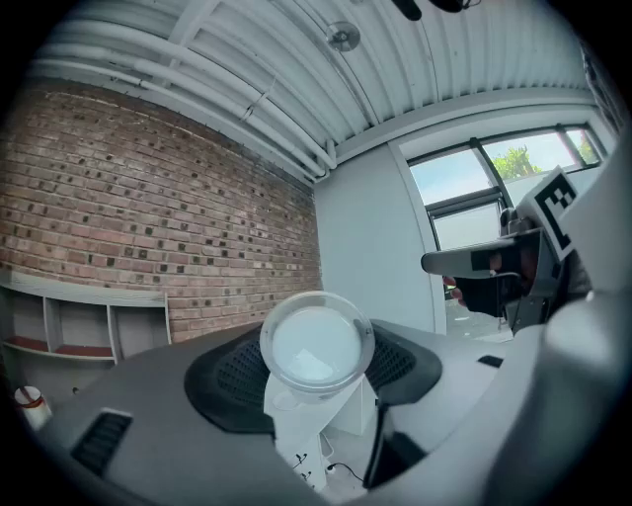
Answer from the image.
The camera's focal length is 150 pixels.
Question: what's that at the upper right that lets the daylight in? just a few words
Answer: a window with dark frames

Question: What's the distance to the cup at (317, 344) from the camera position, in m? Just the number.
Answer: 0.07

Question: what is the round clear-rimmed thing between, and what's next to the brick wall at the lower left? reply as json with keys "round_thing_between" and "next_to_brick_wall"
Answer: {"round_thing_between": "two black gripper pads", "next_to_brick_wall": "a grey shelf unit with cubbies"}

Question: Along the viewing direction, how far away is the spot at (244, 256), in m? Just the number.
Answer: 0.94

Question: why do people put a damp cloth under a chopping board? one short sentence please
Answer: it stops the board from sliding around while you cut.

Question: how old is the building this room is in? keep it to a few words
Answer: can't tell from the photo

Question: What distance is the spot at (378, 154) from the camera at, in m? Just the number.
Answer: 1.40

